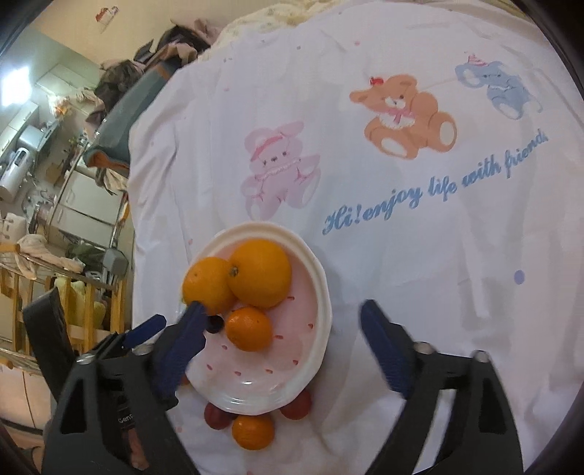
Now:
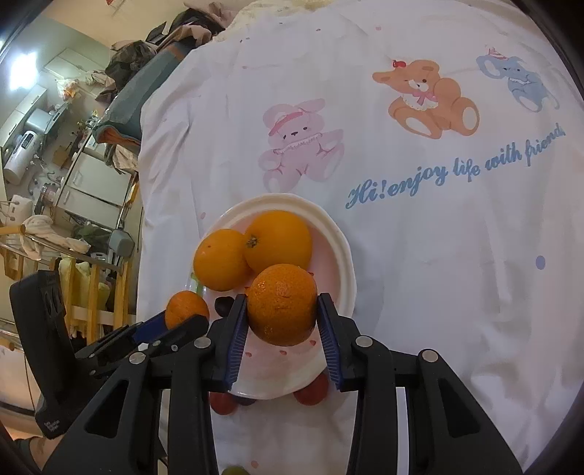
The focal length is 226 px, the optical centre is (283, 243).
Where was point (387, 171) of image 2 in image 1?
[362, 196]
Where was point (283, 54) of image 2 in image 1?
[264, 75]
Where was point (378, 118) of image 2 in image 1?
[354, 141]
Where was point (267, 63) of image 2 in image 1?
[249, 84]
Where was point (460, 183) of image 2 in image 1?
[435, 203]
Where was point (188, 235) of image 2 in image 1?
[178, 260]
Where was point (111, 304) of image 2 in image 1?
[107, 323]
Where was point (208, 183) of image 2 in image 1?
[194, 209]
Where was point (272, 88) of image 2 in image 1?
[254, 111]
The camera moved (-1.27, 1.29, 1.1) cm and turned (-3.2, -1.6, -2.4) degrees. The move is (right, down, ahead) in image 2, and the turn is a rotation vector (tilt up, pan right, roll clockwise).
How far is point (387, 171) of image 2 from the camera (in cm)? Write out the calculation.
Same point in image 1: (362, 196)
Lens distortion: too large to triangulate
Depth by eye: about 17.5 cm
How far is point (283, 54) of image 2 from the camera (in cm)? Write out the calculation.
Same point in image 1: (264, 75)
Lens distortion: too large to triangulate
Depth by eye: about 31.7 cm
